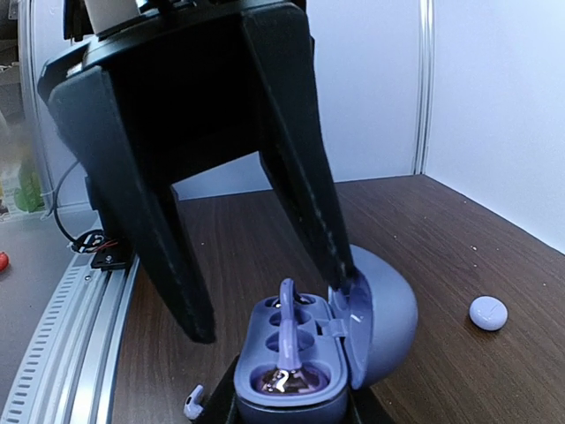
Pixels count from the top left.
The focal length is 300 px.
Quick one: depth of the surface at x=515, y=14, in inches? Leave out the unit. 16
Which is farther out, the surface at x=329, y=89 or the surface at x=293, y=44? surface at x=329, y=89
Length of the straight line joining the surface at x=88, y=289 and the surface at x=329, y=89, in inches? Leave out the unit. 25
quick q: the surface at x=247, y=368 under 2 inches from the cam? no
